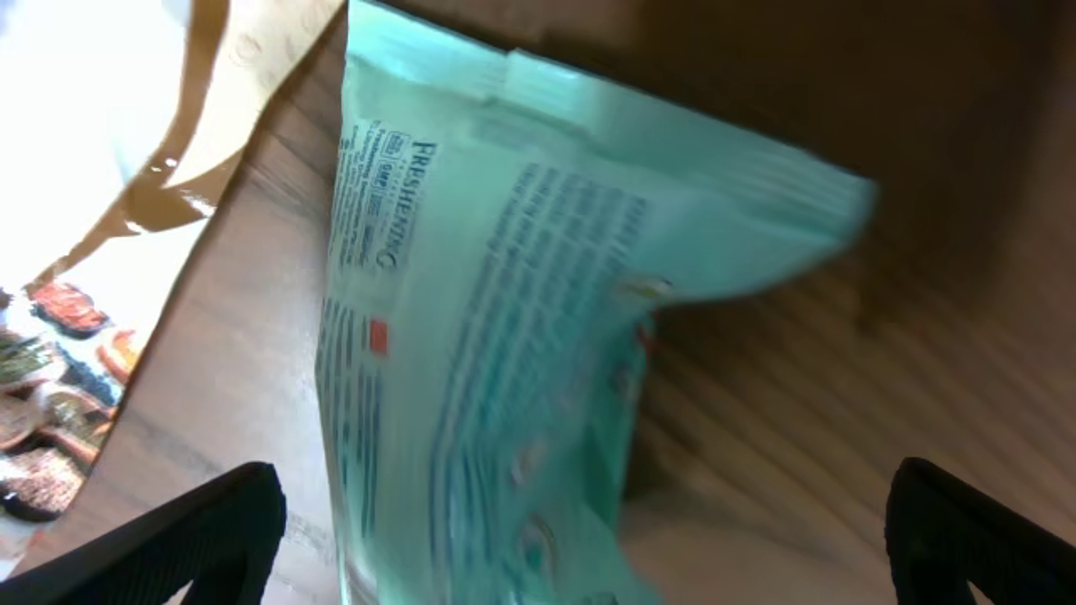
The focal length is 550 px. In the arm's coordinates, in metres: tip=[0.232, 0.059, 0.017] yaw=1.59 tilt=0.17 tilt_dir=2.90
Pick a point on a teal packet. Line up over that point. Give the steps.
Teal packet: at (538, 336)
Where the gripper would land: (535, 496)
Offset right in the picture ≈ 0.000 m
Offset up in the picture ≈ 0.033 m
Picture right, in the arm's axes = (cos(yaw), sin(yaw)) = (cos(1.59), sin(1.59)) = (-0.019, 1.000)
Picture up, in the arm's axes = (-sin(yaw), cos(yaw)) = (-1.000, -0.019)
Move = offset right * picture right + offset up * picture up = 0.000 * (-0.019, 1.000) + 0.033 * (-1.000, -0.019) = (-0.033, -0.001) m
Goal = tip + move = (0.232, 0.059) + (-0.033, -0.001) = (0.199, 0.058) m
Length of the move = sqrt((-0.033)^2 + (-0.001)^2) = 0.033 m
Lined up to begin with (within 0.02 m)? 0.033 >= 0.02, so no
